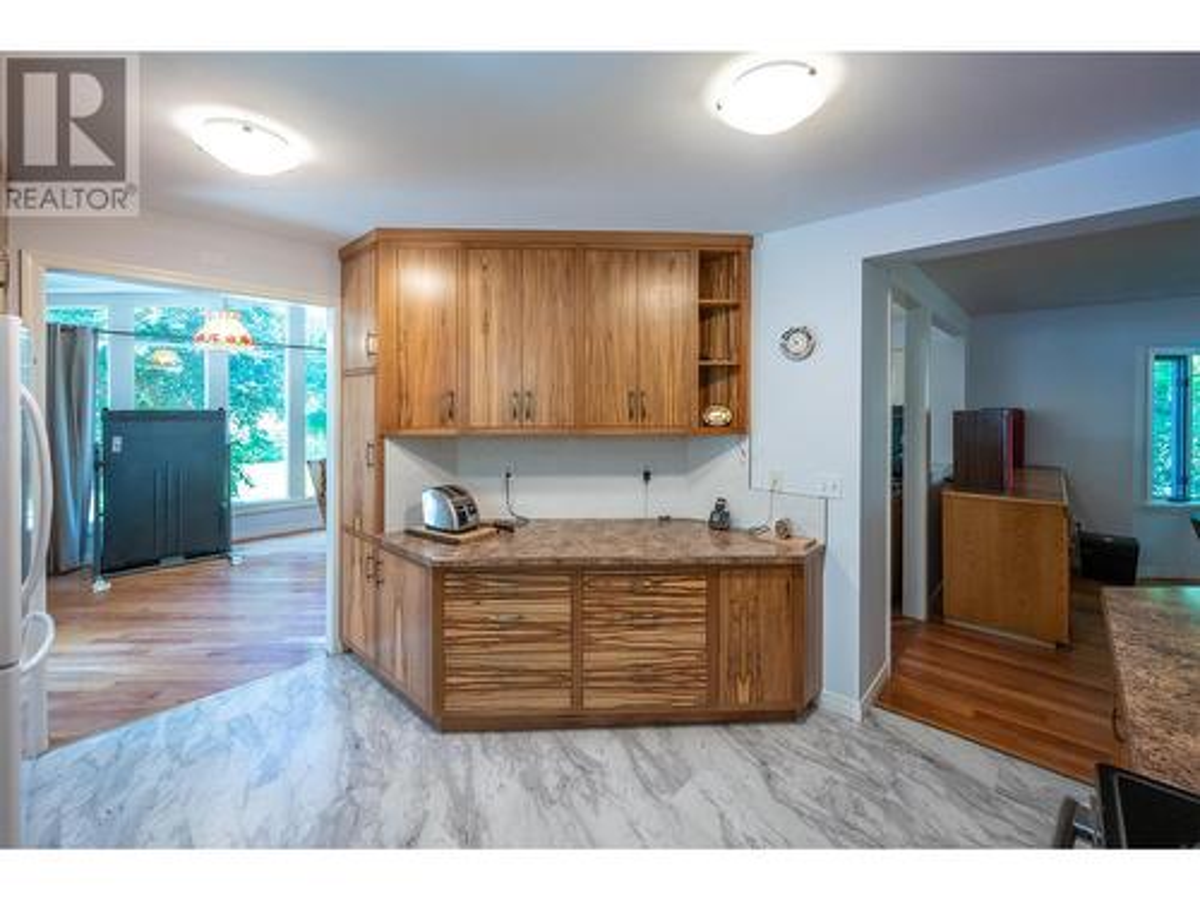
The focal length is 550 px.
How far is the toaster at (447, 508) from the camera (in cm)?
269.9
